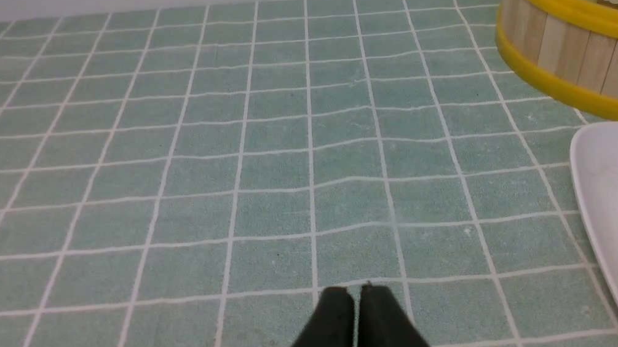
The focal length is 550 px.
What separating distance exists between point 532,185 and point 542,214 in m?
0.025

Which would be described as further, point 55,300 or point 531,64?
point 531,64

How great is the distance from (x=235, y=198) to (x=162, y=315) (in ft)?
0.289

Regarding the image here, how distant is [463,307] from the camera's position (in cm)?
27.0

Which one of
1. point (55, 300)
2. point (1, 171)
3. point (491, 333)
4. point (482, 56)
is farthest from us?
point (482, 56)

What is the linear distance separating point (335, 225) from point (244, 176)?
75 mm

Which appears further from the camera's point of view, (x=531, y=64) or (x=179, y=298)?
(x=531, y=64)

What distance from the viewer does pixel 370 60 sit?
460 millimetres

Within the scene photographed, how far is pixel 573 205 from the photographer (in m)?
0.315

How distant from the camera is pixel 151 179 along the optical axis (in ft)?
1.196

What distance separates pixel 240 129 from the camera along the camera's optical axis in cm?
40.0

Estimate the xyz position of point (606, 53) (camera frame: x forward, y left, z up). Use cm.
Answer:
(35.5, -19.4, 7.8)

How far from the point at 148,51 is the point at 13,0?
0.169 metres

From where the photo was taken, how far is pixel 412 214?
32.2 centimetres

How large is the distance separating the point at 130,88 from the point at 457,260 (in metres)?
0.295

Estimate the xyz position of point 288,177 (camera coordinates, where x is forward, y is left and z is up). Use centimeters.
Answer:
(35.6, 1.3, -0.2)

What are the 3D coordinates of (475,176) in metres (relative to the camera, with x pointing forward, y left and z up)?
(0.342, -0.104, -0.002)

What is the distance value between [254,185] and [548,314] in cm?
18.6

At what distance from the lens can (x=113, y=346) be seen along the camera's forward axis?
27.2 centimetres

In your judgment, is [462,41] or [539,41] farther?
[462,41]

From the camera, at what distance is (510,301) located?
0.887 feet

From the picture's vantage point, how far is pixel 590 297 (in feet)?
0.877

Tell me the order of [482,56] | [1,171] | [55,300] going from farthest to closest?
1. [482,56]
2. [1,171]
3. [55,300]
